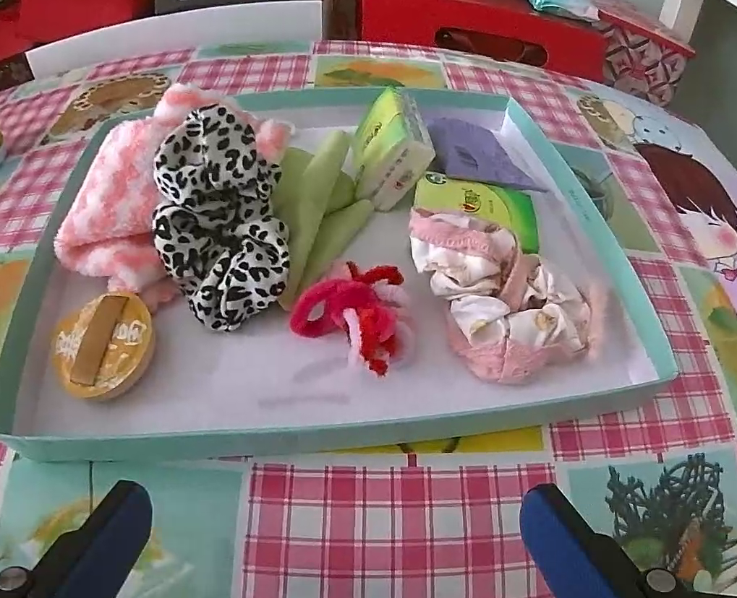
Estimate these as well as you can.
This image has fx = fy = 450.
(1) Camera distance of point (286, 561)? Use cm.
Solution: 13.2 centimeters
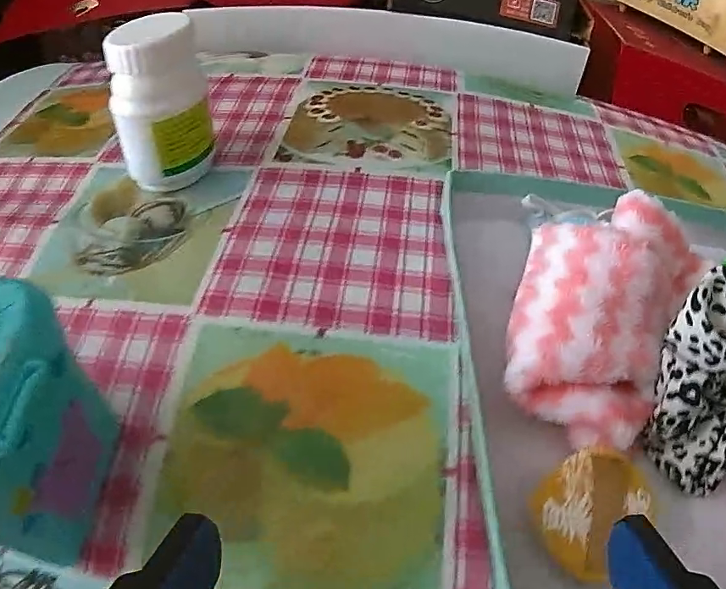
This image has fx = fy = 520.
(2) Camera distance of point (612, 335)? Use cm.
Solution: 17.6 centimeters
